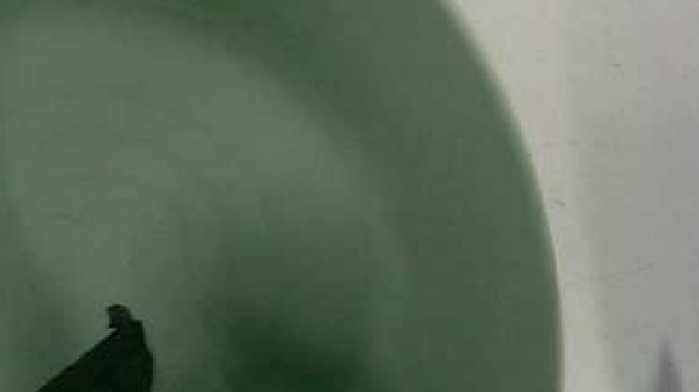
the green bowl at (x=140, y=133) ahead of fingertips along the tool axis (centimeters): 2.3
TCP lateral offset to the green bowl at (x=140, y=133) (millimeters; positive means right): -45
